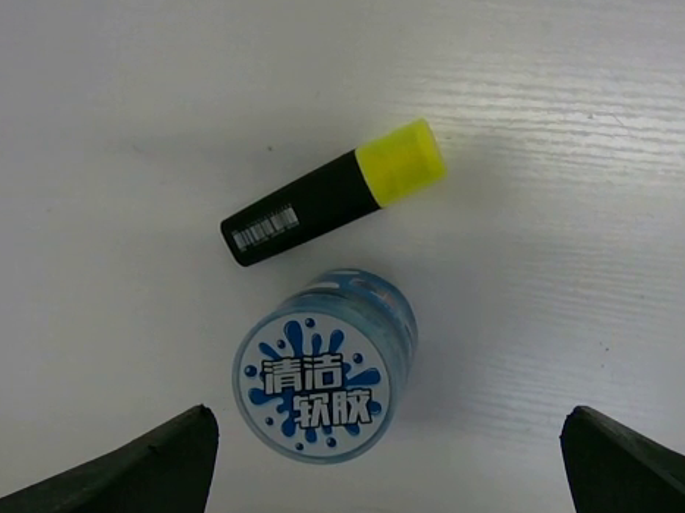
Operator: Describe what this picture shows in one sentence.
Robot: A black highlighter with a yellow cap and a round blue container with Chinese writing on its lid sit on a pale surface, with two dark gripper fingers at the bottom edge.
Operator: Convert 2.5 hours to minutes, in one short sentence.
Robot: 2.5 hours is 150 minutes.
Operator: What's the distance from the claw tips to the yellow-capped highlighter at column 335, row 192?
Robot: 131 millimeters.
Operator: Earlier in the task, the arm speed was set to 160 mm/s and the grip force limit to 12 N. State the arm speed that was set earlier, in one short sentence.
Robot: The arm speed was set to 160 mm/s.
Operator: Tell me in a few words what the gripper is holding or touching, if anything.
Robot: Nothing
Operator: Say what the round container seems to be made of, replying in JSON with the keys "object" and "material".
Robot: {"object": "round container", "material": "plastic"}
